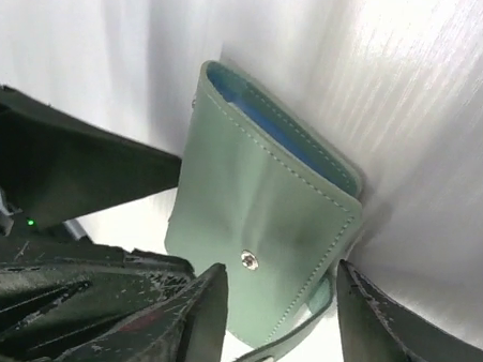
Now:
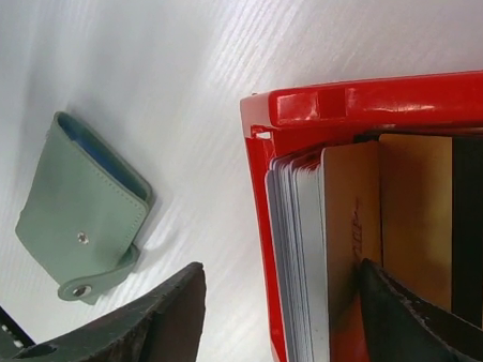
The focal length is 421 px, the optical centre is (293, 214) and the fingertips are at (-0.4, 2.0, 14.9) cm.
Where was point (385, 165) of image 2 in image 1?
out of view
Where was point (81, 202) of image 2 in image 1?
[247, 205]
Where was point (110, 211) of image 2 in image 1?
[294, 216]
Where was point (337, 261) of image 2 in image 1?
out of view
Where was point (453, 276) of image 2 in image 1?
out of view
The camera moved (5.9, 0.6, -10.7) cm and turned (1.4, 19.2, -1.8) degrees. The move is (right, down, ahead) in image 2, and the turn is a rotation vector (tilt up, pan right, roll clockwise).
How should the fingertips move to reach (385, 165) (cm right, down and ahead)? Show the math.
Same point in image 1: out of view, so can't triangulate
Estimated depth ≈ 14.3 cm
Right of the camera = (x − centre x) × depth ÷ focal length = (385 − 293) × 14.3 ÷ 421 = 3.1 cm
Down from the camera = (y − centre y) × depth ÷ focal length = (165 − 214) × 14.3 ÷ 421 = -1.7 cm
From the fingertips = (right, down, depth) − fingertips = (3.1, -1.7, 14.3) − (-0.4, 2.0, 14.9) = (3.5, -3.7, -0.6) cm
Between the fingers? no
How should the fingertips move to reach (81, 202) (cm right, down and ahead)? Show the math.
Same point in image 1: (247, 205)
Lens distortion: small, but there's too little parallax to triangulate reliably
Estimated depth ≈ 24.7 cm
Right of the camera = (x − centre x) × depth ÷ focal length = (81 − 293) × 24.7 ÷ 421 = -12.4 cm
Down from the camera = (y − centre y) × depth ÷ focal length = (202 − 214) × 24.7 ÷ 421 = -0.7 cm
From the fingertips = (right, down, depth) − fingertips = (-12.4, -0.7, 24.7) − (-0.4, 2.0, 14.9) = (-12.0, -2.7, 9.8) cm
Between the fingers? no
